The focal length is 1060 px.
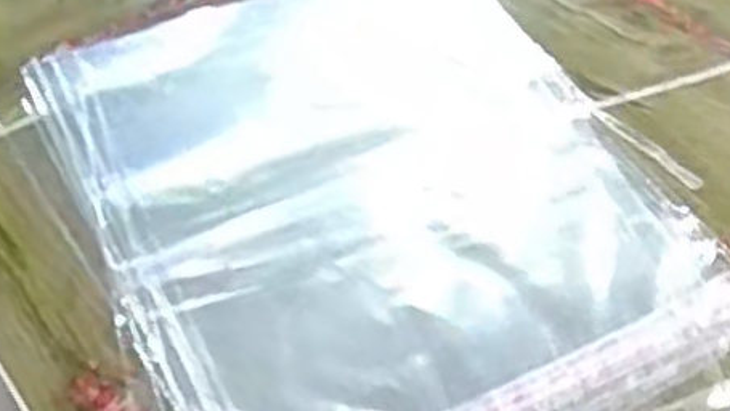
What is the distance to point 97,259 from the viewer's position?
652mm

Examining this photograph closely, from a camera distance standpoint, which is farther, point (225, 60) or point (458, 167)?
point (225, 60)

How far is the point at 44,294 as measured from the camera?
645 mm

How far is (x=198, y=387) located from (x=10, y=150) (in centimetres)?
25.6

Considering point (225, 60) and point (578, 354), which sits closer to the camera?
point (578, 354)

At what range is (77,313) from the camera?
624 millimetres

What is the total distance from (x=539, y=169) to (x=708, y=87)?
0.513 feet

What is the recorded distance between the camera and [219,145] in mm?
722

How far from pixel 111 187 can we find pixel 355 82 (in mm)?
180

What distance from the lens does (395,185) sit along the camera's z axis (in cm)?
67.3

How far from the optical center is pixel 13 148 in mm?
747

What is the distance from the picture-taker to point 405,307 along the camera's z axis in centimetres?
61.3

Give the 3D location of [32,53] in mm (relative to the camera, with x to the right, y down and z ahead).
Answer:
(-236, -110, 830)

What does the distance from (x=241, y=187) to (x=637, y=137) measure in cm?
26.1

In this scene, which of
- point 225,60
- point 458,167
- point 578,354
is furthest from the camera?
point 225,60

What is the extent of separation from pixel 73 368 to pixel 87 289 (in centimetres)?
5.1

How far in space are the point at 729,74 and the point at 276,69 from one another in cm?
32.7

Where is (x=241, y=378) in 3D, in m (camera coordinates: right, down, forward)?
(-0.064, 0.092, 0.583)

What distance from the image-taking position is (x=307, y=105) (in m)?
0.744

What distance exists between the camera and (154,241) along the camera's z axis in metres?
0.664

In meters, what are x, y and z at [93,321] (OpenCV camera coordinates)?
(-0.146, 0.064, 0.617)

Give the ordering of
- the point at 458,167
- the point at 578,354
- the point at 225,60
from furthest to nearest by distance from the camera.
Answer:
the point at 225,60
the point at 458,167
the point at 578,354
